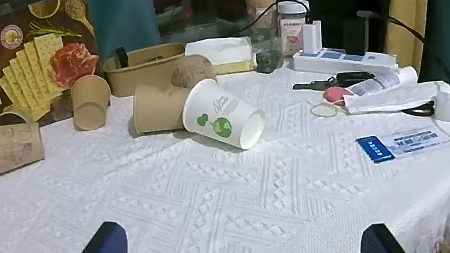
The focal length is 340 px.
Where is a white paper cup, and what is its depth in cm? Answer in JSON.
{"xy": [216, 114], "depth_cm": 40.2}
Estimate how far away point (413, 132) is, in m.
0.41
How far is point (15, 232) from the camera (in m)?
0.31
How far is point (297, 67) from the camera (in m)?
0.64
